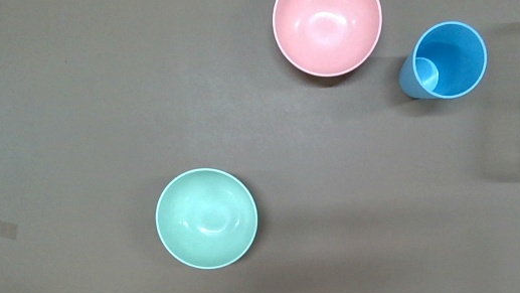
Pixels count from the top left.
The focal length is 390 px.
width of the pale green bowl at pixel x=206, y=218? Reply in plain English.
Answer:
Just about 13.9 cm.
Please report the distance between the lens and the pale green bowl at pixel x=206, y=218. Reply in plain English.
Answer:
It's about 56.1 cm away.
